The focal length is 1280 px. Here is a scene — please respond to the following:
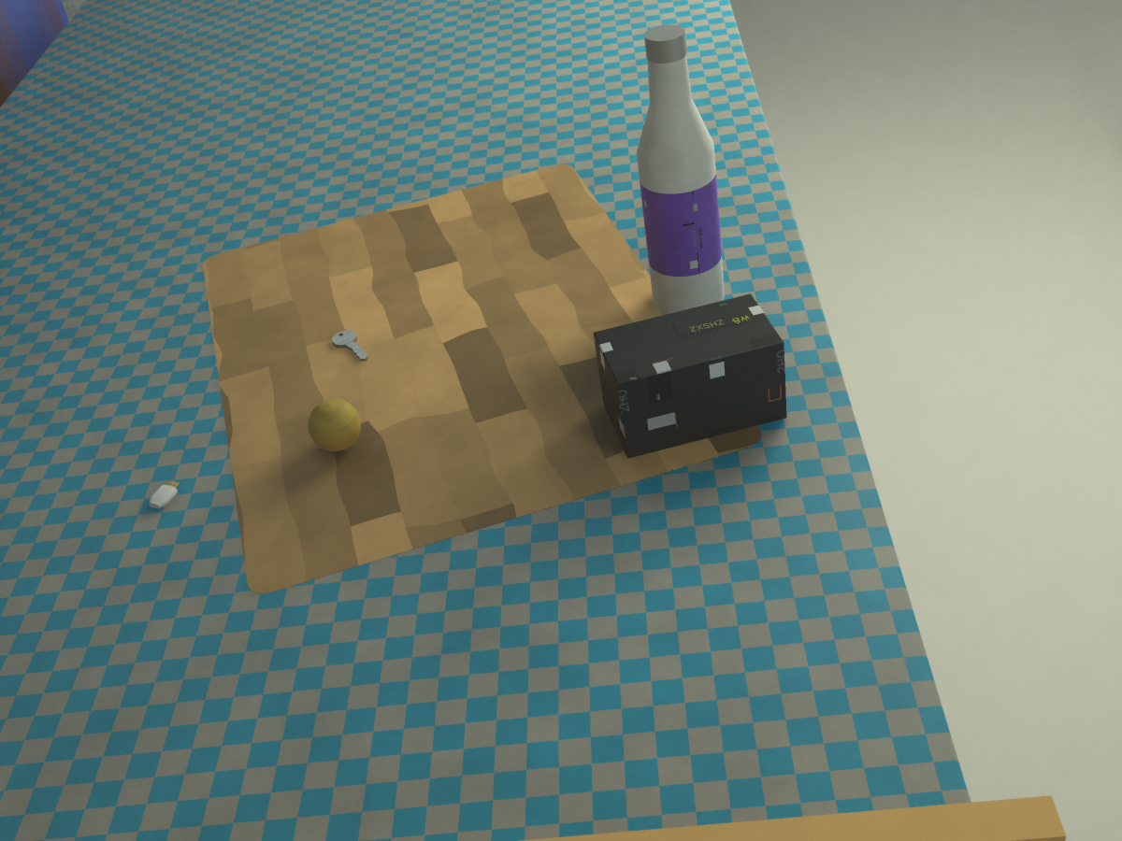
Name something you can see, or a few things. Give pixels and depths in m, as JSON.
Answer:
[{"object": "ball", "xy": [334, 424], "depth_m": 0.950}, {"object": "box", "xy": [691, 375], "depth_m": 0.891}]

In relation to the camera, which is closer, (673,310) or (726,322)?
(726,322)

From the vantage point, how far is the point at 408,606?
0.836 meters

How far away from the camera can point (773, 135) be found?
277.1 centimetres

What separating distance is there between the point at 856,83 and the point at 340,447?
7.445 feet

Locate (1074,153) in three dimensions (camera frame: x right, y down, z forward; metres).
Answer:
(1.016, -0.528, 2.534)

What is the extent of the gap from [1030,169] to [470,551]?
6.554 ft

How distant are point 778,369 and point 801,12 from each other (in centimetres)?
262.9

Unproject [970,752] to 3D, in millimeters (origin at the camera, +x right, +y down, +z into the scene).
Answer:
(476, 386, 1487)

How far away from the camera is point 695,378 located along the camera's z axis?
0.893m

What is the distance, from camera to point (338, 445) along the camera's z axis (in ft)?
3.143

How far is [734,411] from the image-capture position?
91.9 centimetres

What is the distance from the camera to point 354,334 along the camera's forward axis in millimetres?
1097

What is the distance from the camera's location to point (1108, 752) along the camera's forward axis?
1462mm

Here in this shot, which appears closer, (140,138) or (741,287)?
(741,287)

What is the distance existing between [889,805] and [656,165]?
507mm

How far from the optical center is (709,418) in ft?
3.008

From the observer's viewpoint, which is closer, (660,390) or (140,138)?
(660,390)
